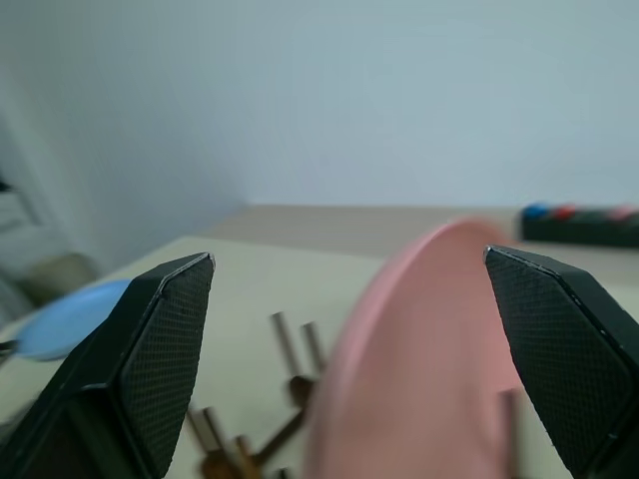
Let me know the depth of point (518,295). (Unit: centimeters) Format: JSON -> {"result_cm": 8.6}
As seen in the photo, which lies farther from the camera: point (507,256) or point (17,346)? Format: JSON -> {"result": "point (17,346)"}
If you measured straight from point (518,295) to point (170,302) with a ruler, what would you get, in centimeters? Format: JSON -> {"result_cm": 7.3}
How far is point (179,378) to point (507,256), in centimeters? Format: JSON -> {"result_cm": 7.7}
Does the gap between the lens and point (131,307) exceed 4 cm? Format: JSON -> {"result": true}
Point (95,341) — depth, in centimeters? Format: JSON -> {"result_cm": 6.2}
